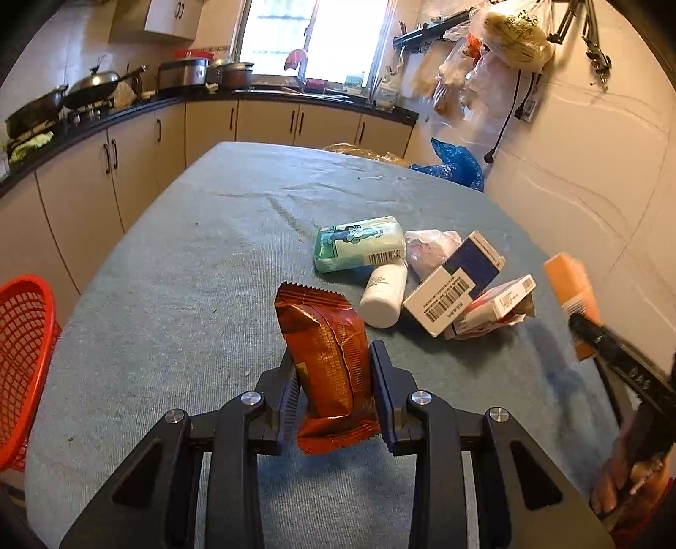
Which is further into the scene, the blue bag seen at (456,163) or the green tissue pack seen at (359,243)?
the blue bag
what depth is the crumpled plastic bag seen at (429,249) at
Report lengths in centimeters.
22 centimeters
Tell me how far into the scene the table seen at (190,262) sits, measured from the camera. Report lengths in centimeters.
20 centimeters
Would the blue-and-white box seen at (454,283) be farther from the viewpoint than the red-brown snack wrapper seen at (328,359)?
yes
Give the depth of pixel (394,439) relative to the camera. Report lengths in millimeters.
65 millimeters
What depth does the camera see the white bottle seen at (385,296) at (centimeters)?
18 centimeters
